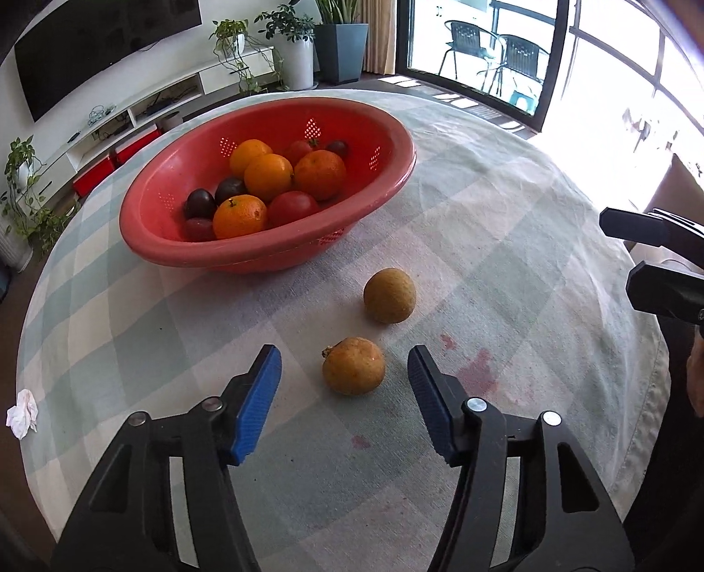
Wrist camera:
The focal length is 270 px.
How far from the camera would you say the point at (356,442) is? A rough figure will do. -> Roughly 110 millimeters.
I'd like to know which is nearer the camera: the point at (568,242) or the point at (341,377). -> The point at (341,377), it seems.
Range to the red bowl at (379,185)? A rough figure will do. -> Around 117 millimeters.
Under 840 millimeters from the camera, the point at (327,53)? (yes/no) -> No.
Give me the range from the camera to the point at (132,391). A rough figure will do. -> Around 117 millimeters.
